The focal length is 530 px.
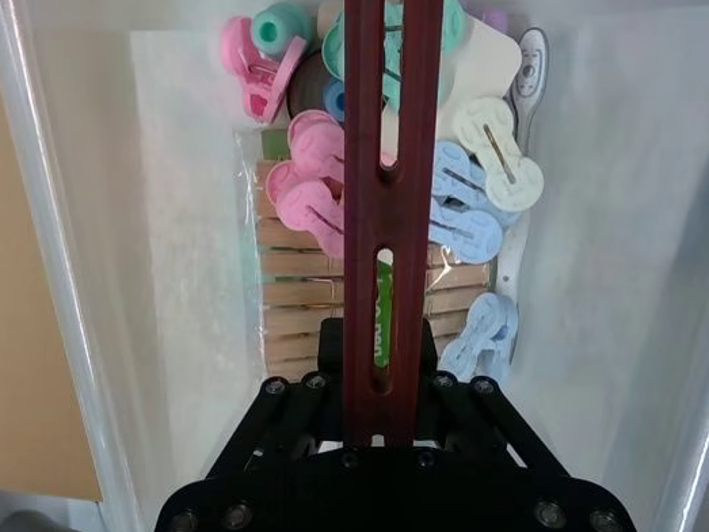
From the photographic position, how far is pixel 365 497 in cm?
11.4

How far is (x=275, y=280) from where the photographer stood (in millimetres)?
274

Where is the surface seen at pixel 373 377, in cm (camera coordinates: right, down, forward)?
(0.5, 3.0, 14.2)

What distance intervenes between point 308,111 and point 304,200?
0.043 m

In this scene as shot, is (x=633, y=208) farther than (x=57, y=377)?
No

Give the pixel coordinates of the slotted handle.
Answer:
(395, 156)

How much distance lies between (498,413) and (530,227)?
6.30 inches

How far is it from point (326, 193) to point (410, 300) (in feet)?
0.390

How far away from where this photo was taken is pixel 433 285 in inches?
11.27

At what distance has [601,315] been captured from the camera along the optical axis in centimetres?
27.9

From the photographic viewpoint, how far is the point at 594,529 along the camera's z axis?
4.25 inches

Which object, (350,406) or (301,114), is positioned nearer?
(350,406)

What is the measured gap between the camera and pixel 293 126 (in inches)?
9.93

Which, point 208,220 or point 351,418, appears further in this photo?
point 208,220

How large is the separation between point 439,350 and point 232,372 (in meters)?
0.125

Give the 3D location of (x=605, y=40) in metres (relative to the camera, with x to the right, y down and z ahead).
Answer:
(0.112, -0.101, 0.243)

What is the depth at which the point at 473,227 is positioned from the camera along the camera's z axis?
0.249m

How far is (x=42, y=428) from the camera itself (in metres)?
0.429
